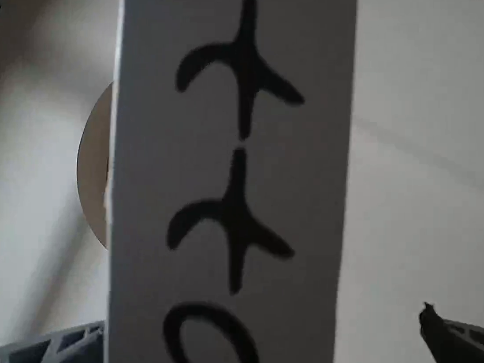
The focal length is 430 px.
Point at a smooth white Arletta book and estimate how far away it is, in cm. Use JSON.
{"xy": [231, 122], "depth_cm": 7.1}
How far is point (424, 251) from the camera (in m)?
1.39
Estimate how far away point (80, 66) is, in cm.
159.4
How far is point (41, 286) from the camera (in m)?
1.56
